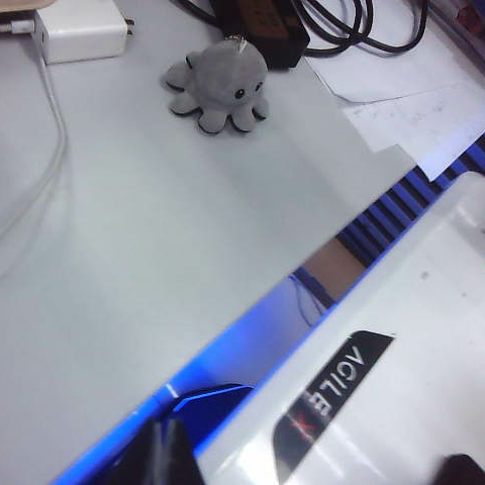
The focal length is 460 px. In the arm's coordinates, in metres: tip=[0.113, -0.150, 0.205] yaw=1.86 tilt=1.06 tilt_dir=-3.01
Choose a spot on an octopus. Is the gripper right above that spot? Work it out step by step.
Octopus: at (218, 76)
Spot straight below the gripper: (92, 481)
Gap right in the image ≈ 0.054 m
Gap up in the image ≈ 0.293 m
Image right, in the arm's axes = (cos(yaw), sin(yaw)) = (cos(1.86), sin(1.86)) = (-0.285, 0.958)
Image up, in the arm's axes = (-sin(yaw), cos(yaw)) = (-0.958, -0.285)
Move = gap right × image right + gap up × image up = 0.054 × (-0.285, 0.958) + 0.293 × (-0.958, -0.285) = (-0.296, -0.032) m
Goal = tip + move = (0.113, -0.150) + (-0.296, -0.032) = (-0.183, -0.182) m
Length of the move = √((-0.296)² + (-0.032)²) = 0.298 m
Lined up (within 0.02 m)? 0.298 ≥ 0.02, so no
